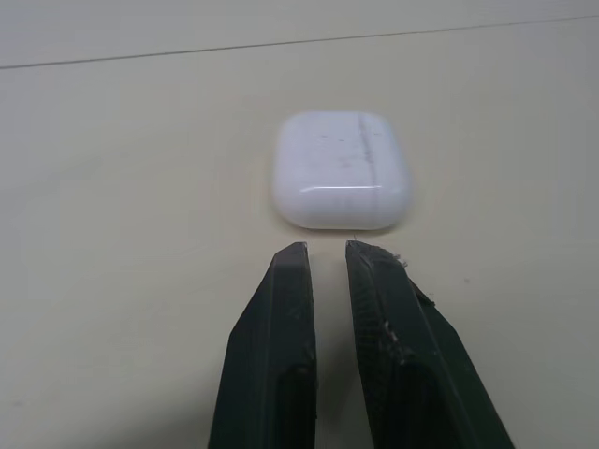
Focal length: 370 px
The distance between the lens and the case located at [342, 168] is 108 millimetres.
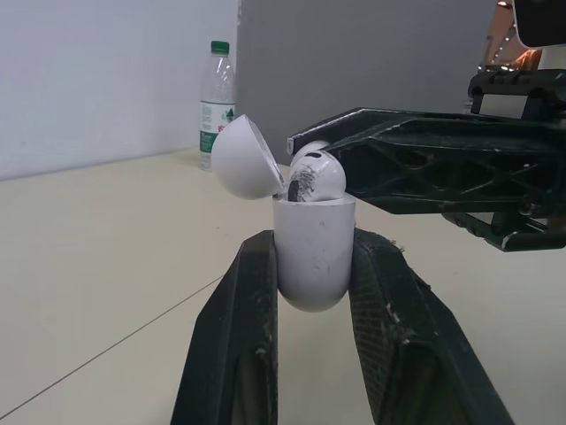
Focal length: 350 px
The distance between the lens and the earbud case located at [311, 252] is 79 millimetres.
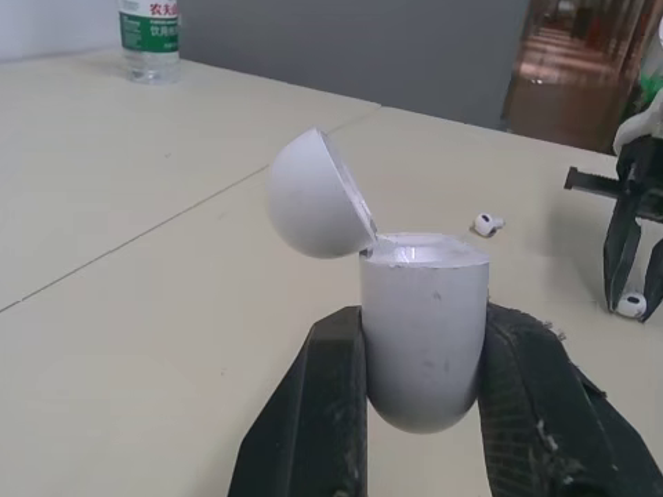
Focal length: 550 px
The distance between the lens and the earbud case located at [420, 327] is 77 millimetres.
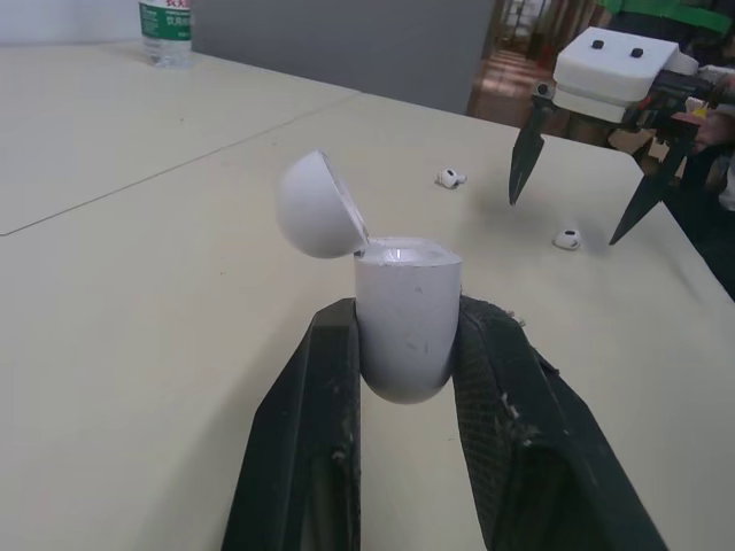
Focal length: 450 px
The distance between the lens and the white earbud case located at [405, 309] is 78 millimetres.
